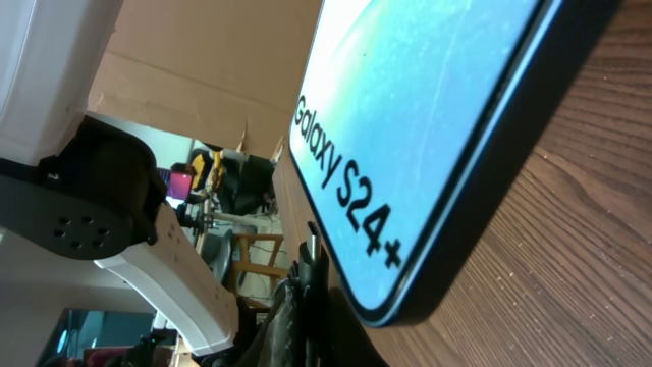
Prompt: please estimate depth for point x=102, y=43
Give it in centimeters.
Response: around 20.0 cm

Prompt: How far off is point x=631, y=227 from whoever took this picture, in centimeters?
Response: around 18.3 cm

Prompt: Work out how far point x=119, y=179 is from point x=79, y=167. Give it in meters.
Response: around 0.026 m

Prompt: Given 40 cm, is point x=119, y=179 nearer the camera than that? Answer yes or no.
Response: yes

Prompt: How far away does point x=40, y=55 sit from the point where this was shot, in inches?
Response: around 7.1 in

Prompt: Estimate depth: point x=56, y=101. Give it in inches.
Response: around 7.8 in

